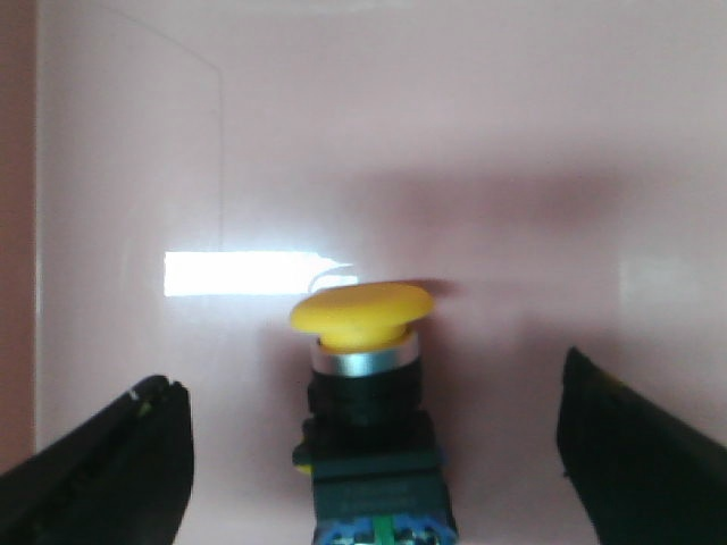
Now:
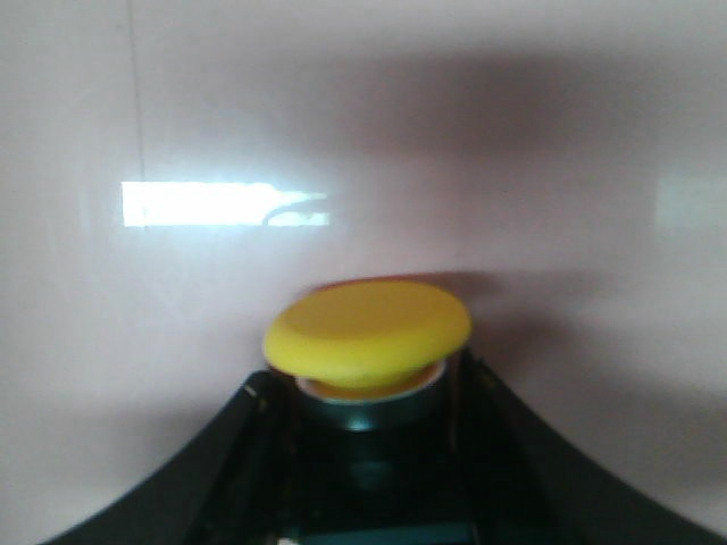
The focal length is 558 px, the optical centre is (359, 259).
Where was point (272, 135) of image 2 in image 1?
[319, 218]
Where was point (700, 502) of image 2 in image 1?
hidden
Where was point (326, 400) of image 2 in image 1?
moved
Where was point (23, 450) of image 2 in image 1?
hidden
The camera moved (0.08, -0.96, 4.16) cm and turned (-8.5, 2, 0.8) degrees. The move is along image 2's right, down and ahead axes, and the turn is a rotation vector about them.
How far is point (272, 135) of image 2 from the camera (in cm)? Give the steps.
In image 1: (319, 218)
Lens distortion: small
Without the rotation = (319, 218) rotated by (8.5, -2, -0.8) degrees = (297, 134)
Disparity in x = 297 - 272 = 25 px
Pixels from centre = 297 - 359 = -62 px
Depth = (focal length * move right - pixels from centre * move ahead) / disparity = (558 * 0.08 - (-62) * 4.16) / 25 = (44.64 - (-257.92)) / 25 = 302.56 / 25 = 12.1 cm
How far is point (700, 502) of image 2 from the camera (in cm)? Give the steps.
In image 1: hidden, so can't triangulate
Depth by eye ≈ 13.5 cm
